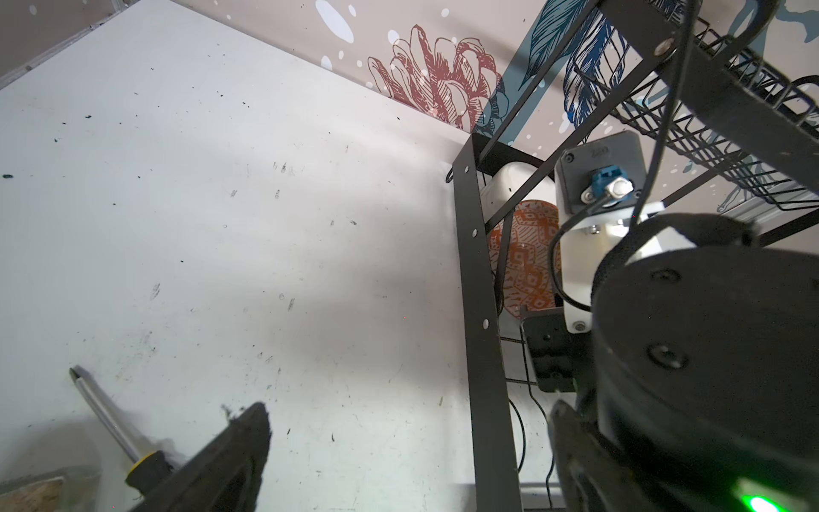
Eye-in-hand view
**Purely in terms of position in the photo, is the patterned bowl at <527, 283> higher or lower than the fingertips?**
The patterned bowl at <527, 283> is higher in the photo.

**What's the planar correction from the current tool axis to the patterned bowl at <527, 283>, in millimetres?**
Move 135 mm right and 86 mm down.

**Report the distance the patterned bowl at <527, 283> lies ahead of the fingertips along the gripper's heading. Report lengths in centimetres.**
20.6 cm or so.

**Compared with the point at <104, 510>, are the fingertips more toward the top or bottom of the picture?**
The fingertips are nearer the top of the picture than the point at <104, 510>.

